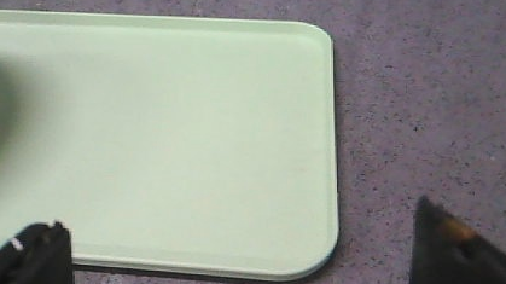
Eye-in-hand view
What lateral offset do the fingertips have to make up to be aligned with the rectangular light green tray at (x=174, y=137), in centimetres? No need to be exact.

I'd say 4 cm to the left.

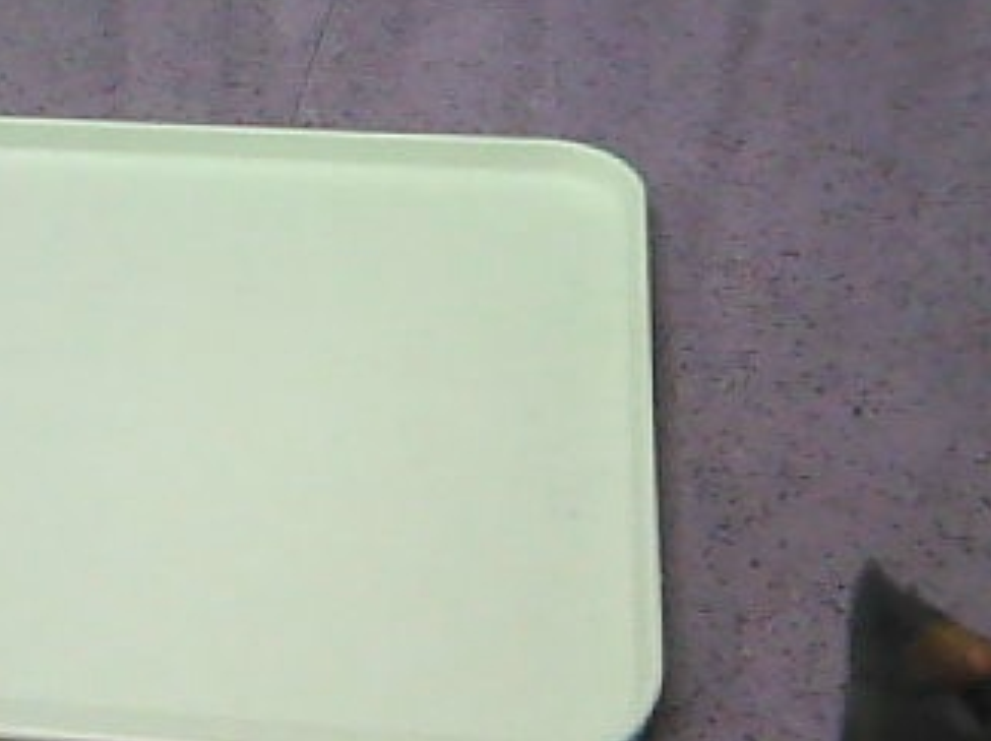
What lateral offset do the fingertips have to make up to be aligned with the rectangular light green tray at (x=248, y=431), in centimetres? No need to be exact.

I'd say 4 cm to the left.

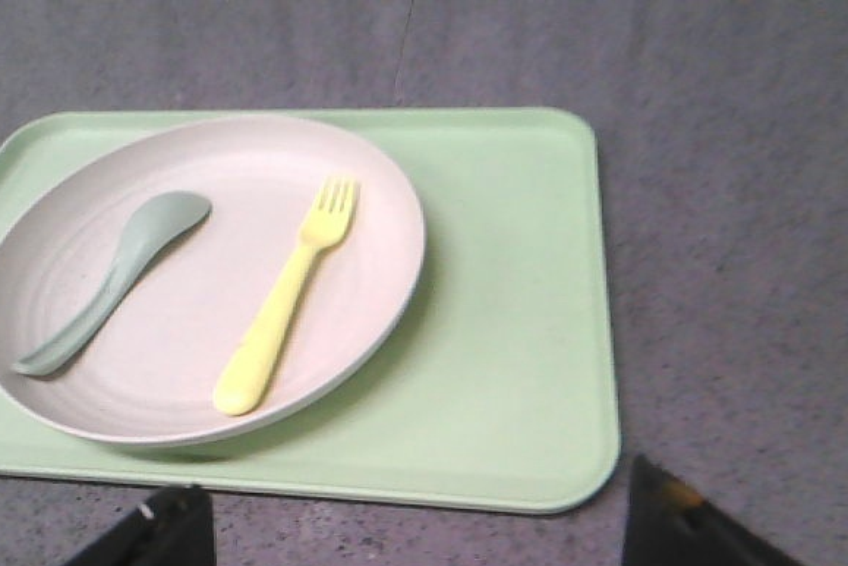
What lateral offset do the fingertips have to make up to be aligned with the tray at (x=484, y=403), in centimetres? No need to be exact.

I'd say 3 cm to the right.

